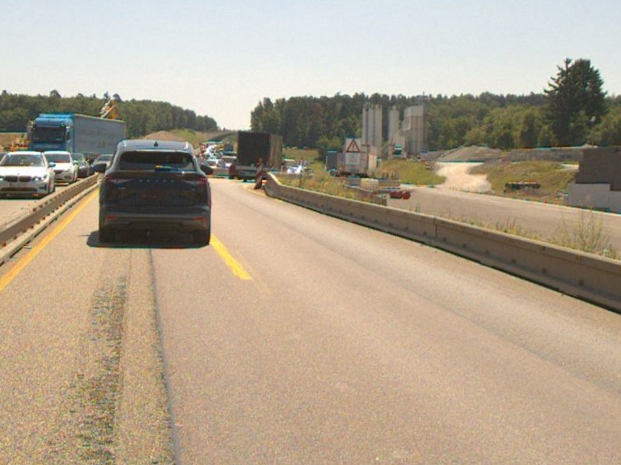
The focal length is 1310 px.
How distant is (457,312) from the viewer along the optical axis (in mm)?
13310

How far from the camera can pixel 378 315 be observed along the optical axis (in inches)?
497

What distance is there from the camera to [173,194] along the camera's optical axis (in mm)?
19746

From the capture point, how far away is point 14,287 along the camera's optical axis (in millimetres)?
13966

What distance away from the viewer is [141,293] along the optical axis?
13.7m

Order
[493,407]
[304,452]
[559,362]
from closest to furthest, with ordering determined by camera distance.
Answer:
1. [304,452]
2. [493,407]
3. [559,362]

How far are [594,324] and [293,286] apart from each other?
3.59m

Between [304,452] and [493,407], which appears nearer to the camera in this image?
[304,452]

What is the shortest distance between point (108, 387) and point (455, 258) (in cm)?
1303

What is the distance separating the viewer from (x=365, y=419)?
25.3 ft

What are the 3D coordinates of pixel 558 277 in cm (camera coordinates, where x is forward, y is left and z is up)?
(1682, -308, -52)

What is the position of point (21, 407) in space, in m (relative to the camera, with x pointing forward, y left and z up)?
(7.66, 1.70, -0.99)

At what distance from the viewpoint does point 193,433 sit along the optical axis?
7105 mm

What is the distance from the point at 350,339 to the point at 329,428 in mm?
3595

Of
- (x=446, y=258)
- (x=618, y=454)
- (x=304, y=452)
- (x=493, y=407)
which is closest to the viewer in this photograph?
(x=304, y=452)

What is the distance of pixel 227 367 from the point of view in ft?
30.3

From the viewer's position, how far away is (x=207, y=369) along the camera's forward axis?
9.09 meters

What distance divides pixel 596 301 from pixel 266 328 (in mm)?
5307

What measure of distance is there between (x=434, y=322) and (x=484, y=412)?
424 centimetres

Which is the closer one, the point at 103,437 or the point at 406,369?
the point at 103,437

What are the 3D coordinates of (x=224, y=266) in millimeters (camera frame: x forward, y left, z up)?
(17139, 1137, -429)

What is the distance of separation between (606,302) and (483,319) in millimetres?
2909

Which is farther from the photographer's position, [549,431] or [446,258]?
[446,258]
